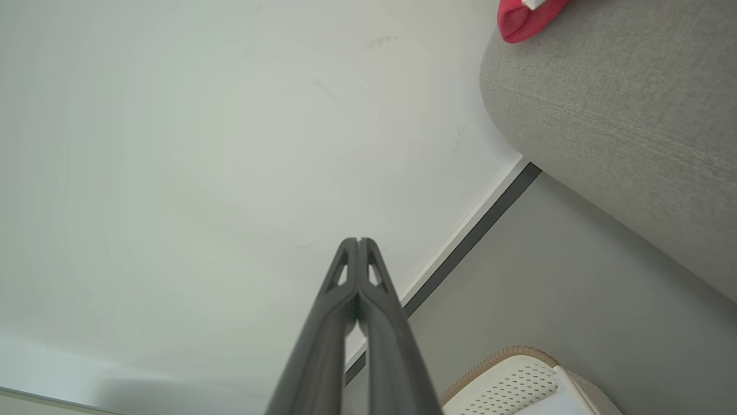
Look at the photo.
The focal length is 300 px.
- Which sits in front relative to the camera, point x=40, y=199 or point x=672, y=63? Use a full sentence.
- Between point x=40, y=199 and point x=672, y=63, the one more in the foreground is point x=672, y=63.
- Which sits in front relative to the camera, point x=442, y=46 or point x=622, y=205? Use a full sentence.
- Between point x=442, y=46 and point x=622, y=205, the one more in the foreground is point x=622, y=205.
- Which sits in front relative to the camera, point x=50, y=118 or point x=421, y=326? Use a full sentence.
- Between point x=50, y=118 and point x=421, y=326, the one more in the foreground is point x=50, y=118.
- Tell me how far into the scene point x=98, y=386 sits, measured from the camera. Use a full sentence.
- The camera is separated from point x=98, y=386 by 82.4cm.
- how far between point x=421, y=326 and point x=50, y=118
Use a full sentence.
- The direct distance between point x=421, y=326 and point x=50, y=118 works out to 88.2cm.
